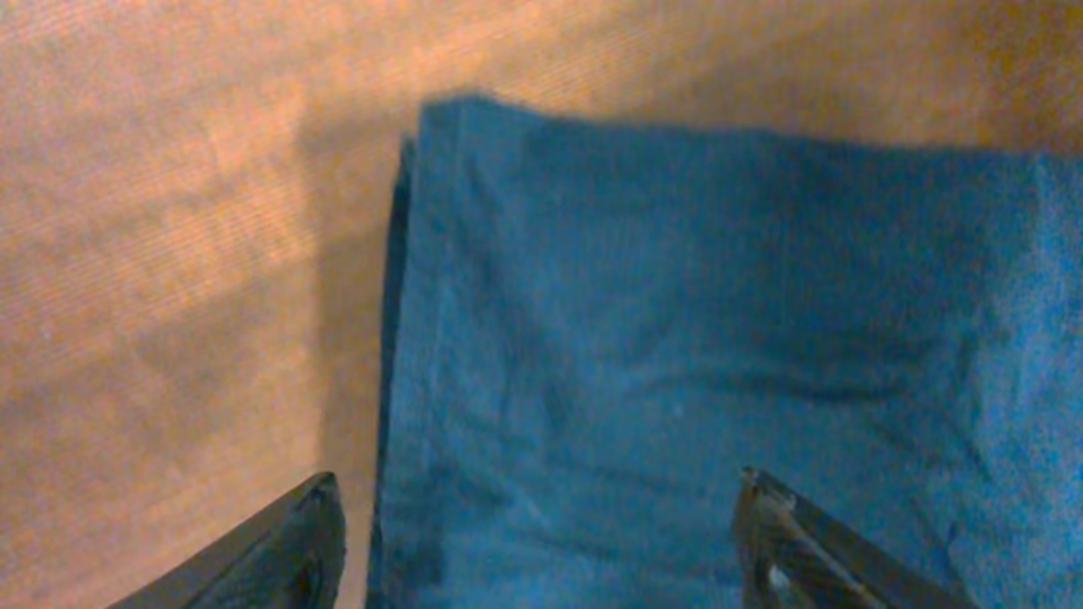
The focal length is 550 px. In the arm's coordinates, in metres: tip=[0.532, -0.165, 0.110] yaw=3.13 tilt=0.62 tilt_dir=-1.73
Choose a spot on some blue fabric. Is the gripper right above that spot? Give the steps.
Blue fabric: at (698, 305)
Going straight down, the gripper lands at: (508, 441)
Gap right in the image ≈ 0.077 m
Gap up in the image ≈ 0.054 m
Image right, in the arm's axes = (cos(yaw), sin(yaw)) = (cos(3.13), sin(3.13)) = (-1.000, 0.012)
Image up, in the arm's axes = (-sin(yaw), cos(yaw)) = (-0.012, -1.000)
Move = gap right · image right + gap up · image up = 0.077 · (-1.000, 0.012) + 0.054 · (-0.012, -1.000) = (-0.078, -0.053) m
Goal = tip + move = (0.532, -0.165) + (-0.078, -0.053) = (0.454, -0.218) m
Distance to move = √((-0.078)² + (-0.053)²) = 0.094 m
Lined up (within 0.02 m)? 0.094 ≥ 0.02, so no
